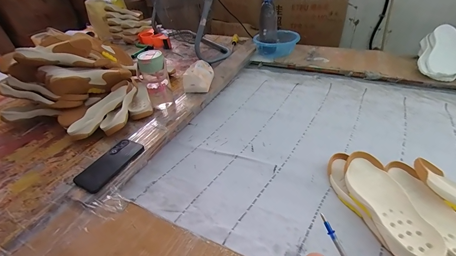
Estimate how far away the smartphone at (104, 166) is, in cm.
59.8
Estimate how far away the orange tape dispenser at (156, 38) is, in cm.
135.4
